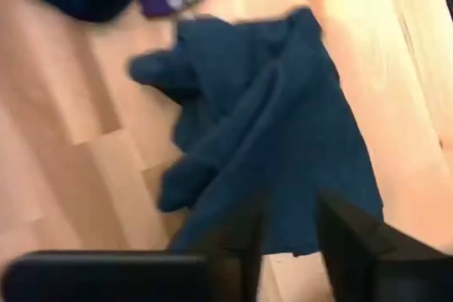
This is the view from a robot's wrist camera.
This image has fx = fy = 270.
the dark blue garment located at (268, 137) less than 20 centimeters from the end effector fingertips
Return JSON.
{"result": true}
